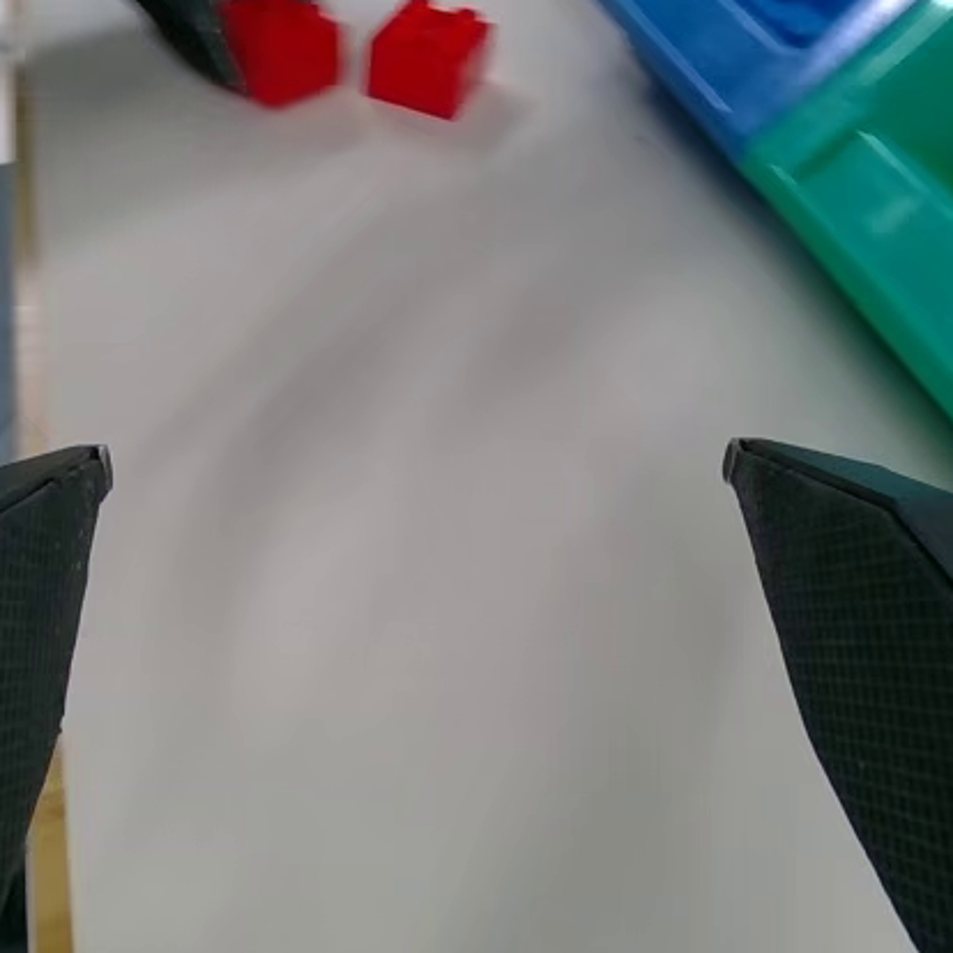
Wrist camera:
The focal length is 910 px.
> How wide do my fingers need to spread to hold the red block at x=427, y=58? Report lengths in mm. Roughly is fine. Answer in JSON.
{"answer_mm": 36}
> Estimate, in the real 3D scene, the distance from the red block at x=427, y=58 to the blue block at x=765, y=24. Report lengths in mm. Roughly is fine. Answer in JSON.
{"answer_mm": 95}
